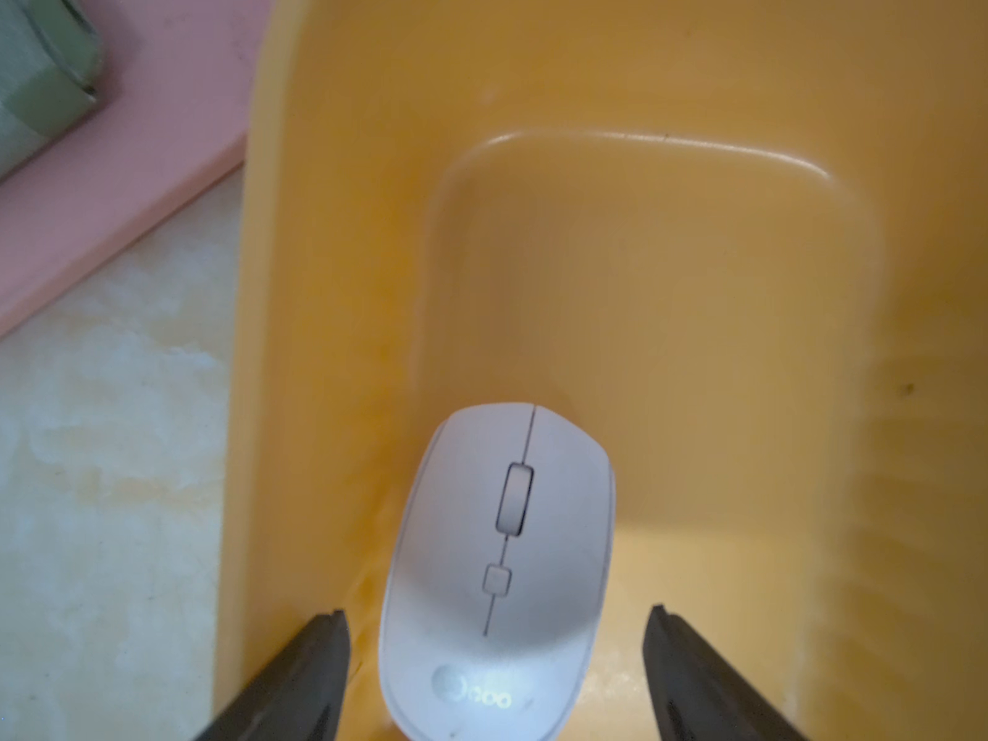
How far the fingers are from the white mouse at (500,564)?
0.5 inches.
